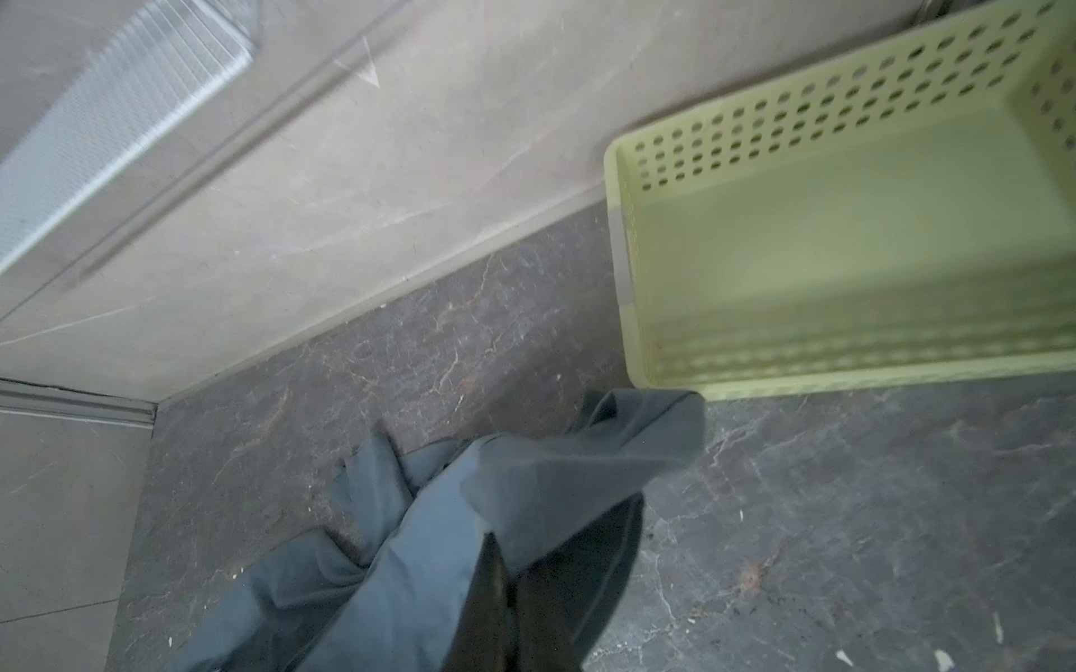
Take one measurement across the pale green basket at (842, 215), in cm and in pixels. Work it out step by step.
Actual span ~ 21.2 cm
Opposite edges: (838, 58), (865, 386)
Apparent span = sqrt((865 - 838)**2 + (386 - 58)**2) = 329 px
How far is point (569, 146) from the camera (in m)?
0.383
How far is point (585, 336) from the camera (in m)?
0.370
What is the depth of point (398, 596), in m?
0.349
